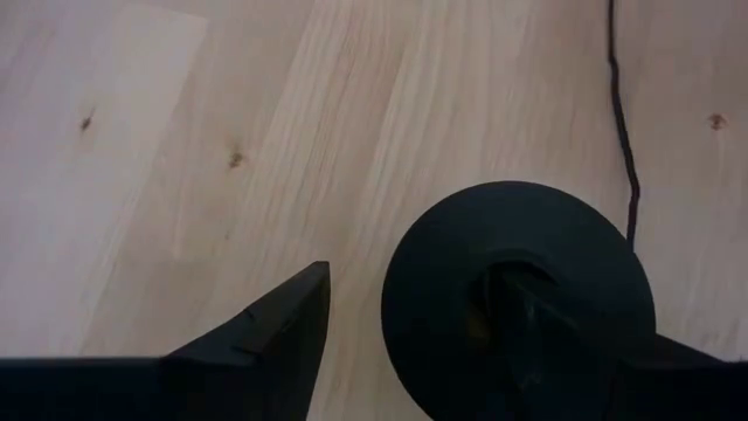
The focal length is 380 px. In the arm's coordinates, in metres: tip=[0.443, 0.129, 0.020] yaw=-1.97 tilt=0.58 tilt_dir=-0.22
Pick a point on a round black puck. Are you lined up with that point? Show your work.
Round black puck: at (503, 222)
Where the gripper would land: (411, 279)
Gap right in the picture ~ 0.026 m
Gap up in the picture ~ 0.014 m
Picture right, in the arm's axes = (cos(yaw), sin(yaw)) = (cos(-1.97), sin(-1.97)) = (-0.389, -0.921)
Picture up, in the arm's axes = (-sin(yaw), cos(yaw)) = (0.921, -0.389)
Move = gap right * picture right + gap up * picture up = 0.026 * (-0.389, -0.921) + 0.014 * (0.921, -0.389) = (0.003, -0.029) m
Goal = tip + move = (0.443, 0.129) + (0.003, -0.029) = (0.446, 0.100) m
Distance to move = sqrt(0.003**2 + (-0.029)**2) = 0.029 m
Lined up (within 0.02 m)? 0.029 >= 0.02, so no
